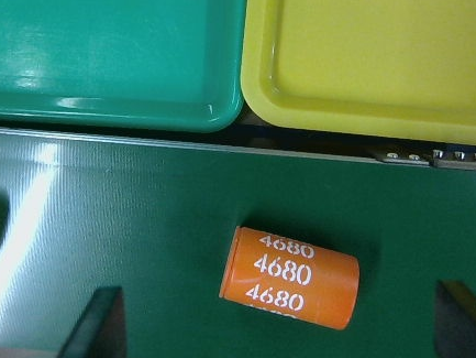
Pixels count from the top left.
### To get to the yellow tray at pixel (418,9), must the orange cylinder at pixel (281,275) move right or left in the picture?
right

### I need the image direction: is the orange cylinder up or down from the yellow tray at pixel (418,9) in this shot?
down

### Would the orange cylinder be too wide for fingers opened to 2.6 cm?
yes

